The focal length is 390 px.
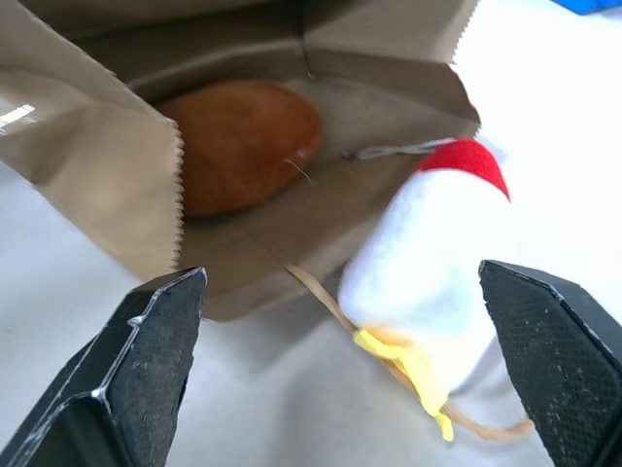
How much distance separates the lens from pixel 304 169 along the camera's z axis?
21.5 cm

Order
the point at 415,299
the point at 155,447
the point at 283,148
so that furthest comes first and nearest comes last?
1. the point at 283,148
2. the point at 415,299
3. the point at 155,447

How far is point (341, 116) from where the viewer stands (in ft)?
0.780

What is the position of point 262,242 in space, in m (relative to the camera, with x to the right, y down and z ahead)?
(-0.019, 0.004, 0.169)

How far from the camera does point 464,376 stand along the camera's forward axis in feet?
0.405

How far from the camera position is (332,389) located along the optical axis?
0.146 metres

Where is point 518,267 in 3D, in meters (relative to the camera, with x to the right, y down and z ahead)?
(0.051, 0.008, 0.092)

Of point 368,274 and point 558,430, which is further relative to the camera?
point 368,274

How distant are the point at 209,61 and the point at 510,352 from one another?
208 mm

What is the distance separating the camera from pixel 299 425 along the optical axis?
138mm

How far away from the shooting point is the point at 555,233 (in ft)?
0.643

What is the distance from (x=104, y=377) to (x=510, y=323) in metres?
0.084

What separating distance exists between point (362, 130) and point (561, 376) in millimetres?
184

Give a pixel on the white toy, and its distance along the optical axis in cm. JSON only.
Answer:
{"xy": [428, 254], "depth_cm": 12.8}

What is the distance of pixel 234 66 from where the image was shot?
22.9 cm

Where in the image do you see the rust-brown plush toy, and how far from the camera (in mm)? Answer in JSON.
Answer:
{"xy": [239, 142], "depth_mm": 188}

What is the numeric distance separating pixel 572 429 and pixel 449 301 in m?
0.057

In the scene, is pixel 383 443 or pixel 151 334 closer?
pixel 151 334

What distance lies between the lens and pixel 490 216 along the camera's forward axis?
0.456ft
